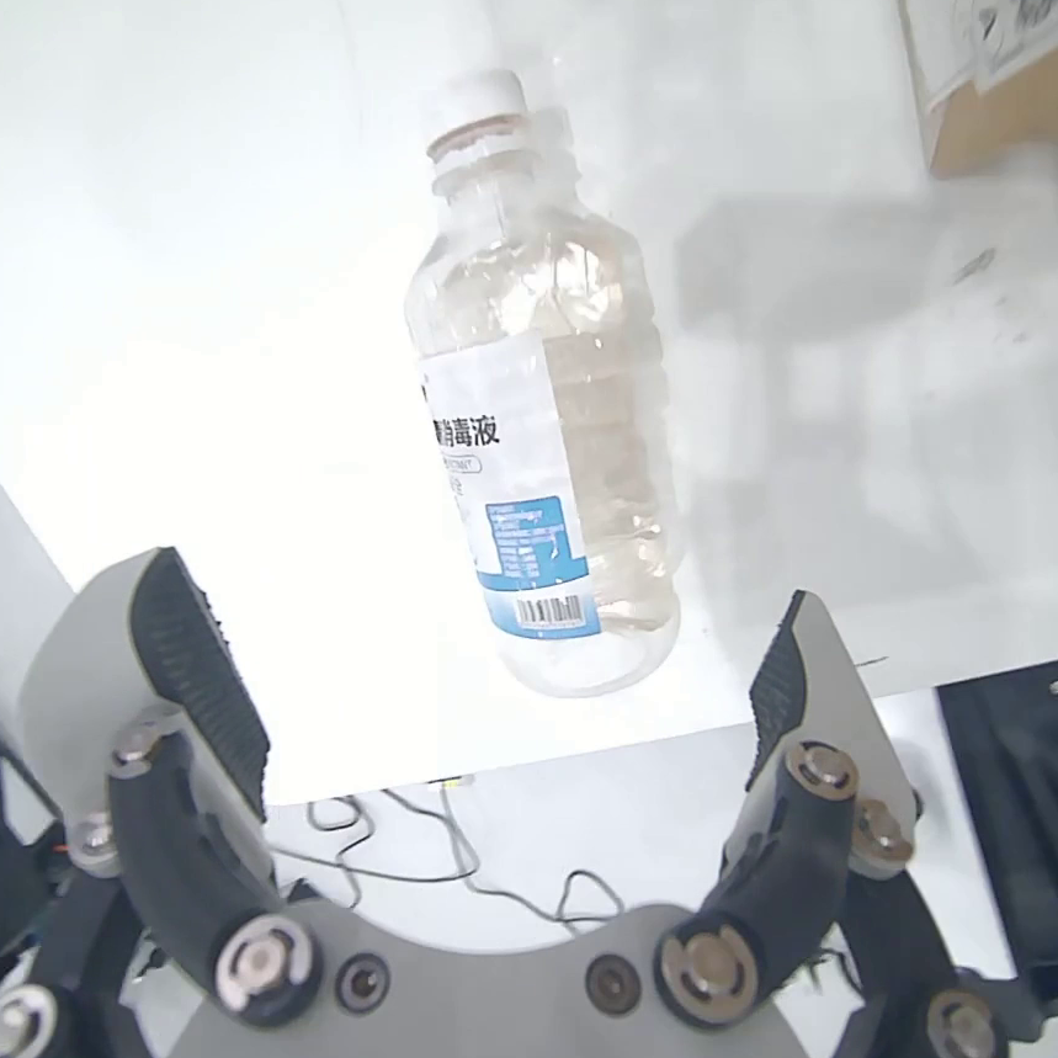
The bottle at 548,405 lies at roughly 16 centimetres from the camera.
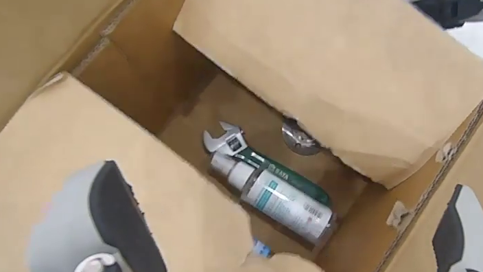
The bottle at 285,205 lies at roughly 31 centimetres from the camera.
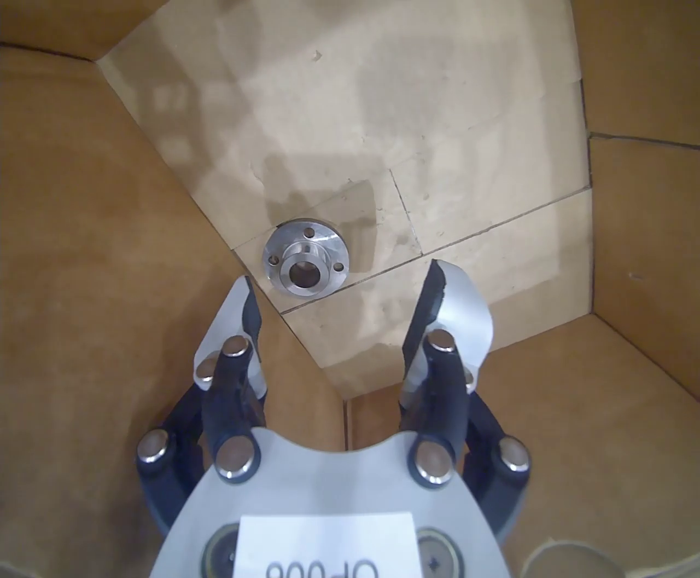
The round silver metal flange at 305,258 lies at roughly 16 centimetres from the camera.
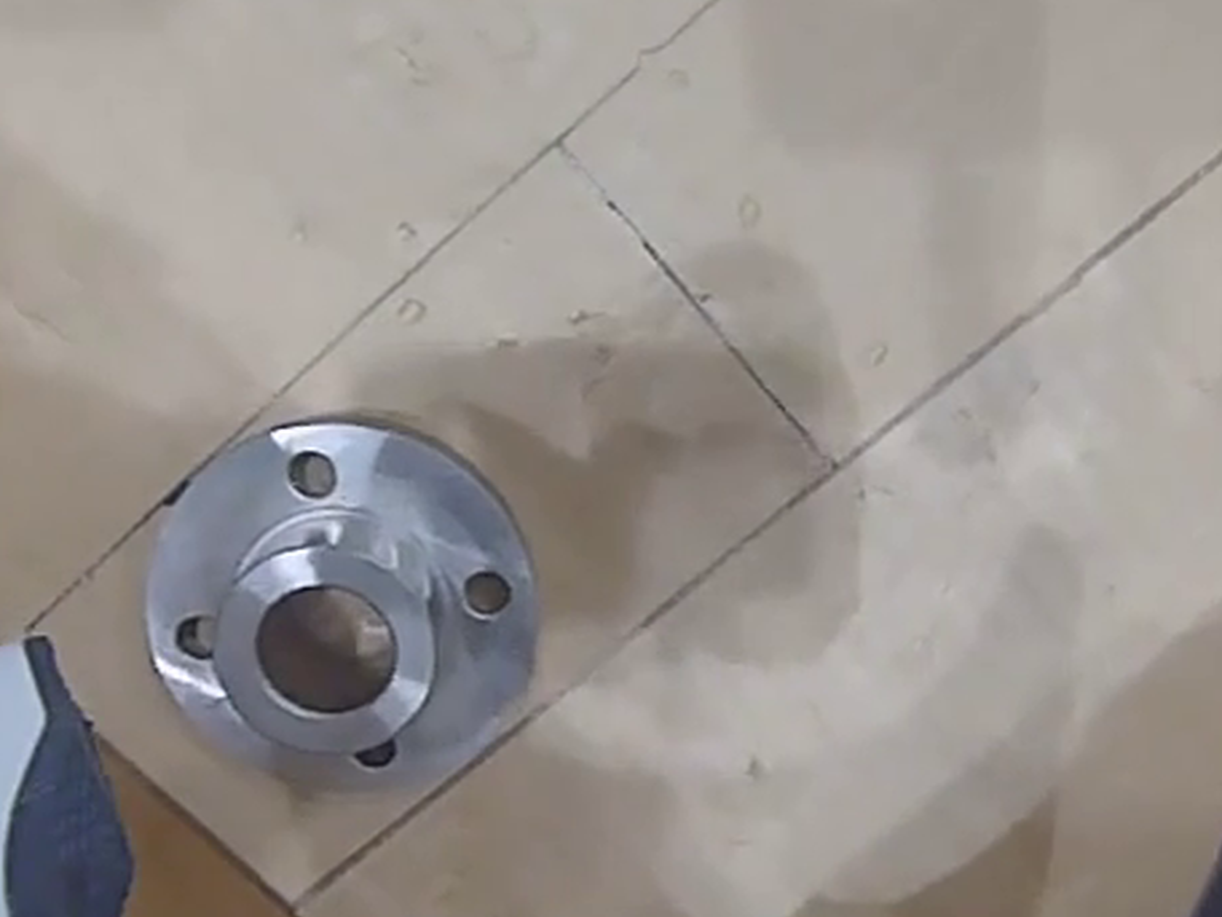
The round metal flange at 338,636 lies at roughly 19 centimetres from the camera.
